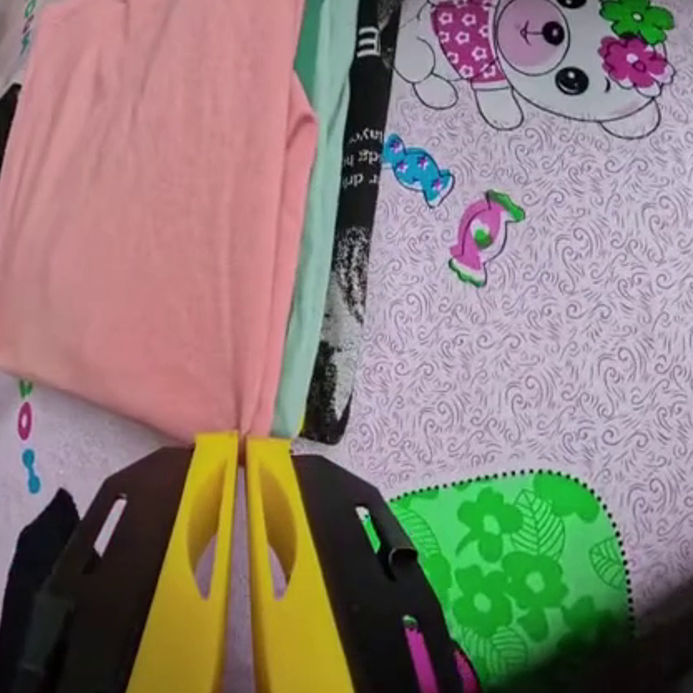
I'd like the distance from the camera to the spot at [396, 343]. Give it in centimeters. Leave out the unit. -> 26.8
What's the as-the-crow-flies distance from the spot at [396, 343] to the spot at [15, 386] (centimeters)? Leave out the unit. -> 52.0
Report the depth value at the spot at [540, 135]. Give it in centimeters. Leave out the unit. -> 24.1
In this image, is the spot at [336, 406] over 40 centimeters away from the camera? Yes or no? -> no
